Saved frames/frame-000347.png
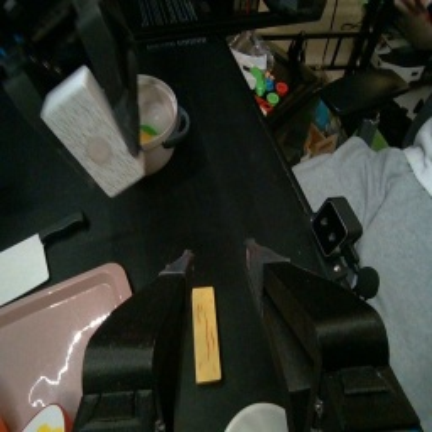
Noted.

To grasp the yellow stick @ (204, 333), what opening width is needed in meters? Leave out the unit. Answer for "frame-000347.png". 0.027
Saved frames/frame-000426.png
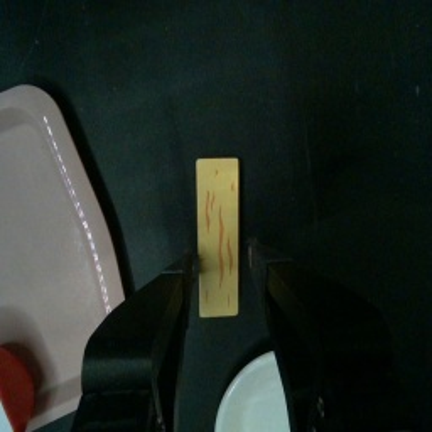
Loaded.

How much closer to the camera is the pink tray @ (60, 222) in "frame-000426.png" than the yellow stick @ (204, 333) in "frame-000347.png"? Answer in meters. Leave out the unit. 0.110
